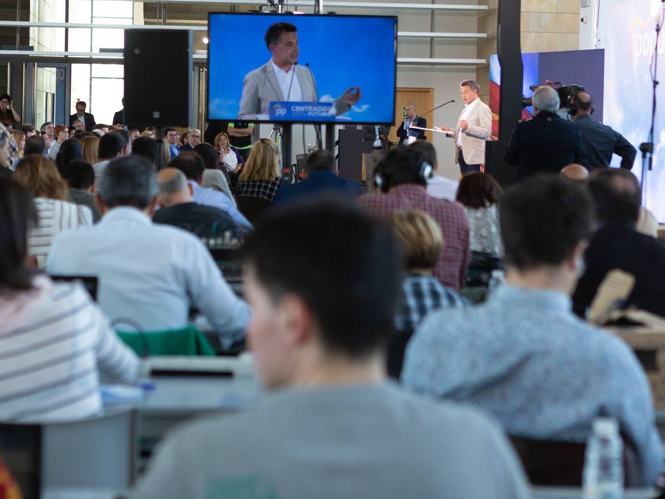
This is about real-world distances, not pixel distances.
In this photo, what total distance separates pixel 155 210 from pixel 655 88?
576cm

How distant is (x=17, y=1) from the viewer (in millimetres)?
16444

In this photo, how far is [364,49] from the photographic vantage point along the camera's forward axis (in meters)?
8.00

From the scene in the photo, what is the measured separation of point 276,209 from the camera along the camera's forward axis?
1.24m

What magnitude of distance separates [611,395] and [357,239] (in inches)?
37.2

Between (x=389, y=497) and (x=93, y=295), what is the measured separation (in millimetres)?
1990

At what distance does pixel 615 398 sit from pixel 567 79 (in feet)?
38.8

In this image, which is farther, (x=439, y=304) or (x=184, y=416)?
(x=439, y=304)

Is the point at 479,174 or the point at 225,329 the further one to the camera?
the point at 479,174

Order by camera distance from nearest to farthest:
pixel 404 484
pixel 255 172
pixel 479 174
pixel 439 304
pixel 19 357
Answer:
pixel 404 484, pixel 19 357, pixel 439 304, pixel 479 174, pixel 255 172

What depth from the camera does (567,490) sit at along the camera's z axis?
1.78 metres

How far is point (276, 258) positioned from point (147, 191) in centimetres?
268

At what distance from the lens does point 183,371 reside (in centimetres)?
269

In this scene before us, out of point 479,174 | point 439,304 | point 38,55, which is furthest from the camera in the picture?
point 38,55

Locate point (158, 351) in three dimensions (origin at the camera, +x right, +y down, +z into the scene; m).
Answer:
(-0.50, 0.29, 3.00)

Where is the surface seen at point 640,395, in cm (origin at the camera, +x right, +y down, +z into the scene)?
(56, 27, 193)

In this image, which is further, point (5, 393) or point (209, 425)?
point (5, 393)

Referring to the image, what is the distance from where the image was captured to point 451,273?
4.74m

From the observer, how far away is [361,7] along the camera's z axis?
17.1 meters

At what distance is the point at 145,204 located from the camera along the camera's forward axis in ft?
12.3

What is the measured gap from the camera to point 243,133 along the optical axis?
1350 cm

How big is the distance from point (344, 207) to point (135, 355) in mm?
1564

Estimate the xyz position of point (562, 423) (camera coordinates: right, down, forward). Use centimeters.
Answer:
(42, 31, 191)
